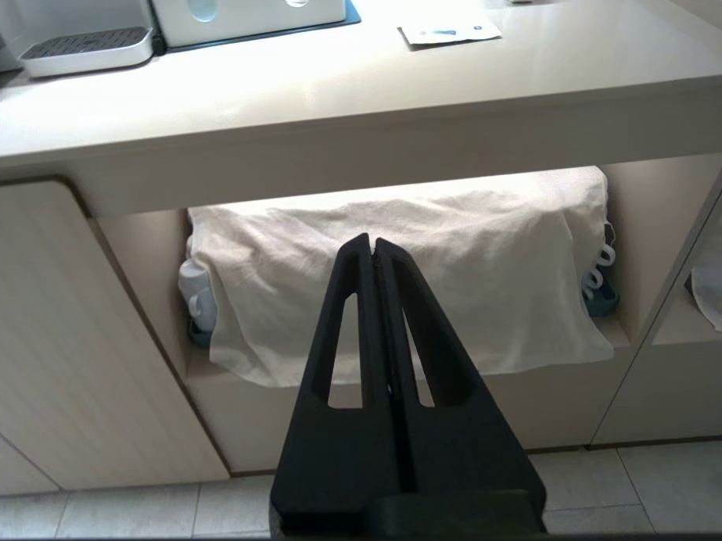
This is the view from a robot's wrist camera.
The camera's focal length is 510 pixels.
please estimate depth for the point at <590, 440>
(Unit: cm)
The point at <590, 440> sits about 116.9 centimetres away.

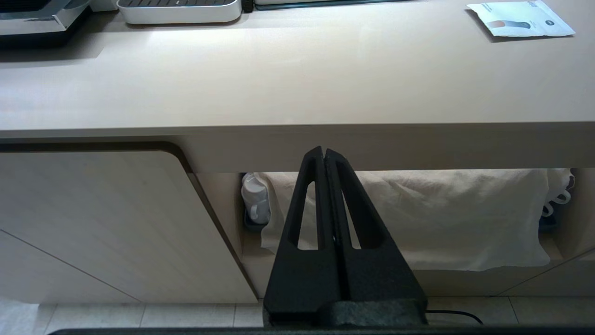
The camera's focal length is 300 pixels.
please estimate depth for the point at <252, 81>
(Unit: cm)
The point at <252, 81> sits about 39.2 centimetres away.

